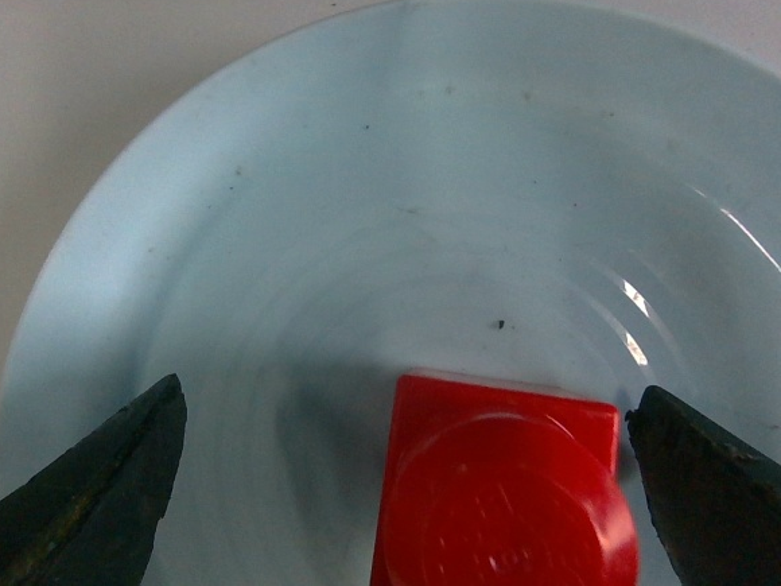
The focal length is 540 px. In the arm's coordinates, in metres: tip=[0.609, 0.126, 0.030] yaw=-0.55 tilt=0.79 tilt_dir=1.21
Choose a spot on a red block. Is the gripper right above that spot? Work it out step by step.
Red block: pixel (501, 491)
Spot straight below the gripper: (407, 395)
Gap right in the picture ≈ 0.015 m
Gap up in the picture ≈ -0.013 m
Picture right, in the arm's axes = (cos(yaw), sin(yaw)) = (cos(-0.55), sin(-0.55)) = (0.853, -0.523)
Picture up, in the arm's axes = (-sin(yaw), cos(yaw)) = (0.523, 0.853)
Move = gap right × picture right + gap up × picture up = 0.015 × (0.853, -0.523) + (-0.013) × (0.523, 0.853) = (0.006, -0.019) m
New position = tip + move = (0.609, 0.126) + (0.006, -0.019) = (0.615, 0.107) m
Length of the move = √(0.006² + (-0.019)²) = 0.01992 m
Lined up (within 0.02 m)? 0.01992 < 0.02, so yes
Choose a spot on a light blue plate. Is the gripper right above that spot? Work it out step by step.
Light blue plate: pixel (418, 174)
Spot straight below the gripper: (407, 395)
Gap right in the picture ≈ 0.001 m
Gap up in the picture ≈ 0.045 m
Picture right, in the arm's axes = (cos(yaw), sin(yaw)) = (cos(-0.55), sin(-0.55)) = (0.853, -0.523)
Picture up, in the arm's axes = (-sin(yaw), cos(yaw)) = (0.523, 0.853)
Move = gap right × picture right + gap up × picture up = 0.001 × (0.853, -0.523) + 0.045 × (0.523, 0.853) = (0.024, 0.038) m
New position = tip + move = (0.609, 0.126) + (0.024, 0.038) = (0.633, 0.164) m
Length of the move = √(0.024² + 0.038²) = 0.045 m
Lined up (within 0.02 m)? 0.045 ≥ 0.02, so no
